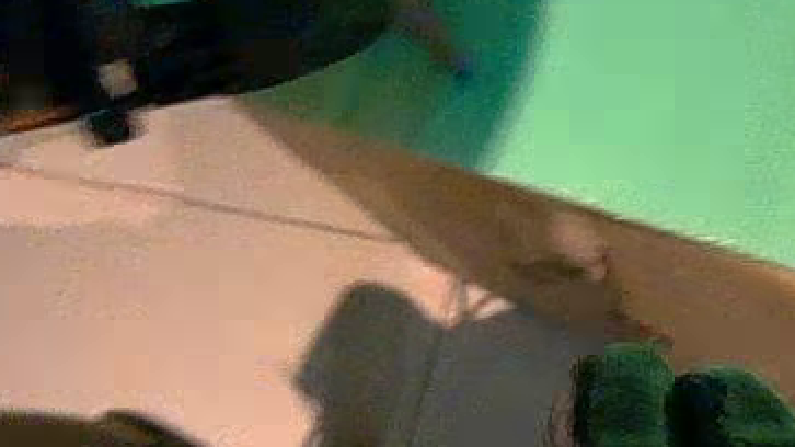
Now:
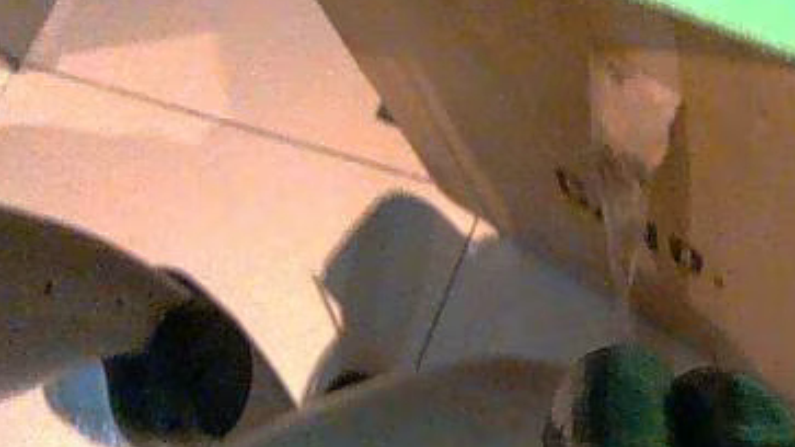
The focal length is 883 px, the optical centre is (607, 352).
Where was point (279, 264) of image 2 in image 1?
[259, 344]
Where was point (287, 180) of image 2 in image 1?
[258, 256]
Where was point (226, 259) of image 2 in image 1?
[207, 344]
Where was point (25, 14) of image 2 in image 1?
out of view
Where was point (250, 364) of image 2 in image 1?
out of view
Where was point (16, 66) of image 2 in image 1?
out of view
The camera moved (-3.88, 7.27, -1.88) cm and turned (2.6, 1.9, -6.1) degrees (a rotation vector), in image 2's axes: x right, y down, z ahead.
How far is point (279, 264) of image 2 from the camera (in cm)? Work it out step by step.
In image 1: (259, 344)
Lens distortion: small
Without the rotation = (259, 344) rotated by (-2.6, -1.9, 6.1) degrees = (226, 345)
Disparity in y = 345 - 264 = 81 px
Pixels from centre = 345 - 352 = -7 px
Depth = (focal length · move down - pixels from centre · move ahead) / disparity = (883 · 7.27 - (-7) · (-1.88)) / 81 = (6419.41 - 13.16) / 81 = 6406.25 / 81 = 79.1 cm
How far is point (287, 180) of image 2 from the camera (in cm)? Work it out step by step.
In image 1: (258, 256)
Lens distortion: small
Without the rotation = (258, 256) rotated by (-2.6, -1.9, 6.1) degrees = (236, 257)
Disparity in y = 257 - 180 = 77 px
Pixels from centre = 257 - 352 = -95 px
Depth = (focal length · move down - pixels from centre · move ahead) / disparity = (883 · 7.27 - (-95) · (-1.88)) / 77 = (6419.41 - 178.6) / 77 = 6240.81 / 77 = 81.0 cm
